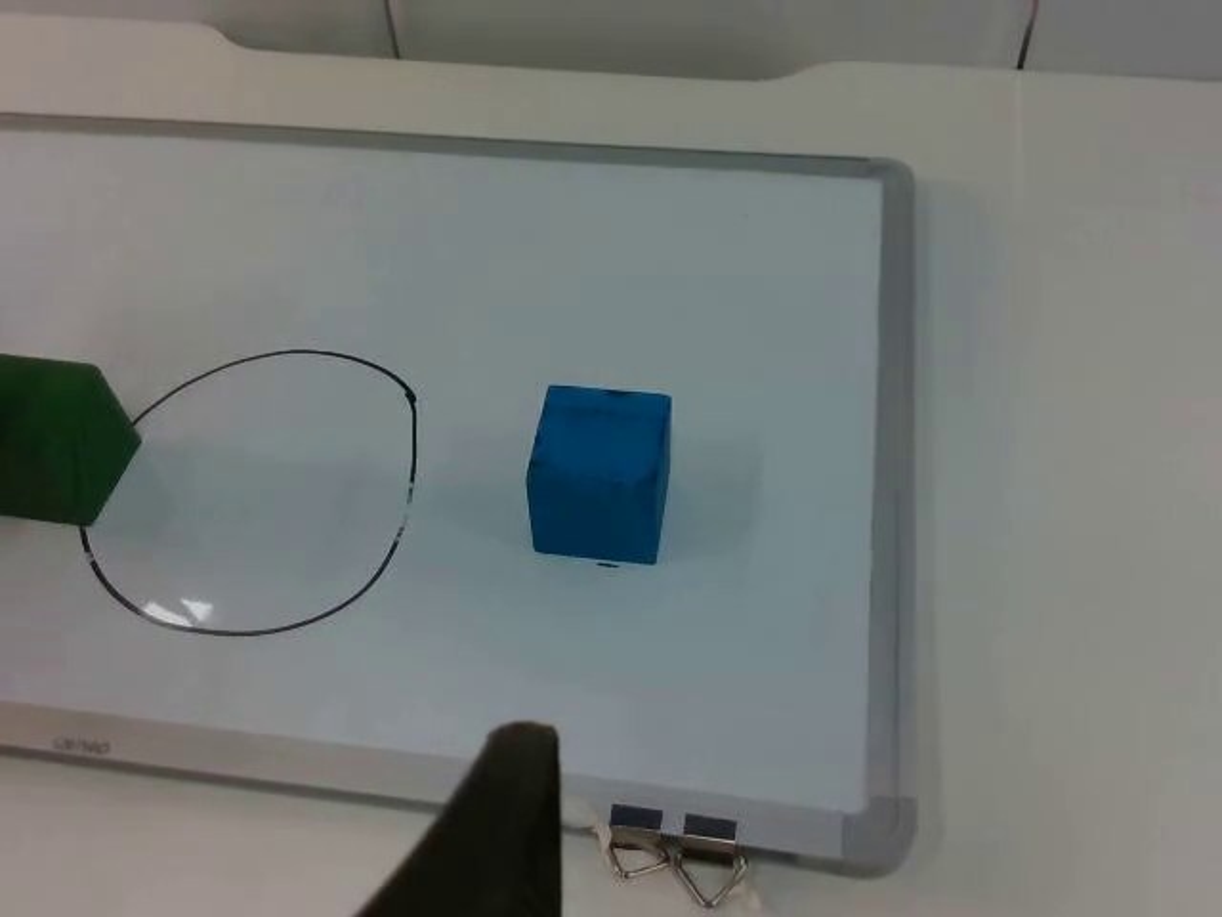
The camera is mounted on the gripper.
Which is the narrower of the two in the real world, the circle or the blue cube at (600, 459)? the blue cube
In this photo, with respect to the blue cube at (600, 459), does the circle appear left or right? left
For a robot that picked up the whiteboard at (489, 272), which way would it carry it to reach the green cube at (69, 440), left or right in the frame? left
